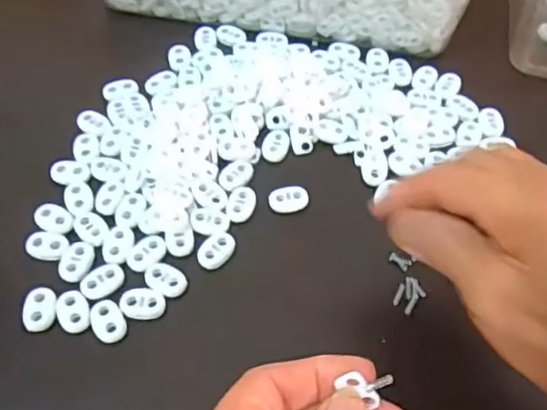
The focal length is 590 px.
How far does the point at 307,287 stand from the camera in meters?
0.333

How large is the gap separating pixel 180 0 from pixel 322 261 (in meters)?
0.215

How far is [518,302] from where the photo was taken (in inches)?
7.91

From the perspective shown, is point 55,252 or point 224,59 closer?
point 55,252

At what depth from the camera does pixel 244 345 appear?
317 millimetres

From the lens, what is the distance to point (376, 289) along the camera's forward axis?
335 millimetres

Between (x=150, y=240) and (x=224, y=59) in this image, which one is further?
(x=224, y=59)

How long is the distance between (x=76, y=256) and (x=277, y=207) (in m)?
0.112

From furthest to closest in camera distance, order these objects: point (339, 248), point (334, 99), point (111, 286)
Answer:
1. point (334, 99)
2. point (339, 248)
3. point (111, 286)

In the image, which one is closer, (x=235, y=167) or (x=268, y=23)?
(x=235, y=167)

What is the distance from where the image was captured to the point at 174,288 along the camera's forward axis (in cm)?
30.9

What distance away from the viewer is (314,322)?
0.330 m

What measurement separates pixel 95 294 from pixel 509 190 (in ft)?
0.678

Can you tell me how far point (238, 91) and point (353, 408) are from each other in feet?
0.716

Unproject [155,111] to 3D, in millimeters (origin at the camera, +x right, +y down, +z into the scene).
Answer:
(-74, -58, 372)

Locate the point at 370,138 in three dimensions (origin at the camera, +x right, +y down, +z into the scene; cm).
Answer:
(6.0, -4.1, 36.4)

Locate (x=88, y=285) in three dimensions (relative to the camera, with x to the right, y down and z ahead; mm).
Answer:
(-95, 41, 307)

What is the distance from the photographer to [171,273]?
1.027ft

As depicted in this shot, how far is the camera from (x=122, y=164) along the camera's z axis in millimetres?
352

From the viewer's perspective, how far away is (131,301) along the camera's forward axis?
30.2 cm

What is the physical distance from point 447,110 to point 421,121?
0.022 metres

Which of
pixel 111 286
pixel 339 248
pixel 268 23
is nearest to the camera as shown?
pixel 111 286

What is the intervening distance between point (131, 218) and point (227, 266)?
60 millimetres
